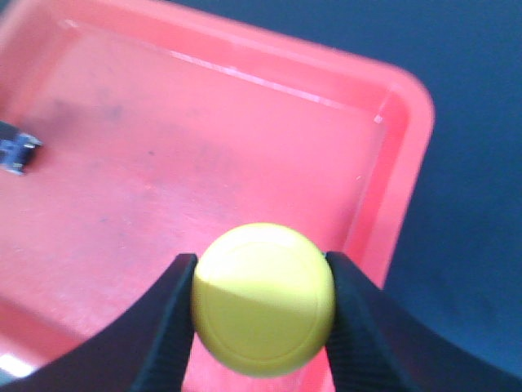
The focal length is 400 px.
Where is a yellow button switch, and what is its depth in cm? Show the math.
Pixel: (263, 294)
Edges: (192, 300), (333, 300)
Size in the image = 333 - 192 = 141 px
Actual size ≈ 3.5 cm
Depth = focal length * actual size / size in the image = 400 * 3.5 / 141 = 9.9 cm
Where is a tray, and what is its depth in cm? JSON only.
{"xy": [188, 124], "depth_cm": 30.7}
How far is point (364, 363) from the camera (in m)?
0.067
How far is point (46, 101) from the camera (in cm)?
32.7
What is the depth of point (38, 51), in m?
0.331
